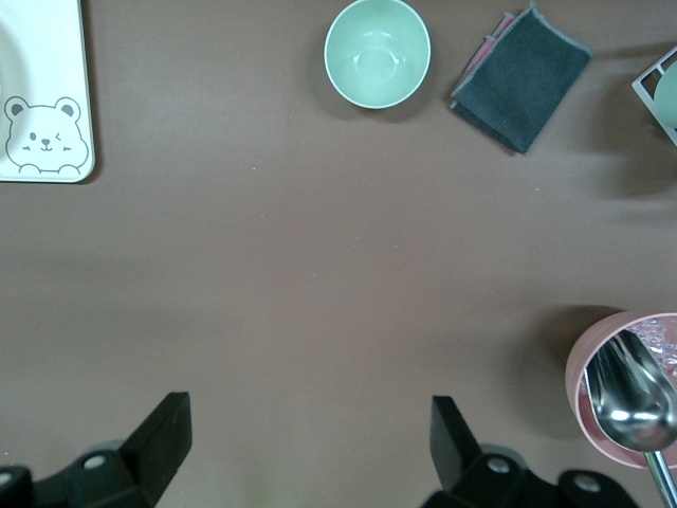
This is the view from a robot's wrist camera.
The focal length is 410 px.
How far ahead, along the approach direction, is the pink bowl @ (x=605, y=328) from the gripper fingers? Use cm. 30.3 centimeters
Quick one: is the pink bowl leftward of the tool tip? no
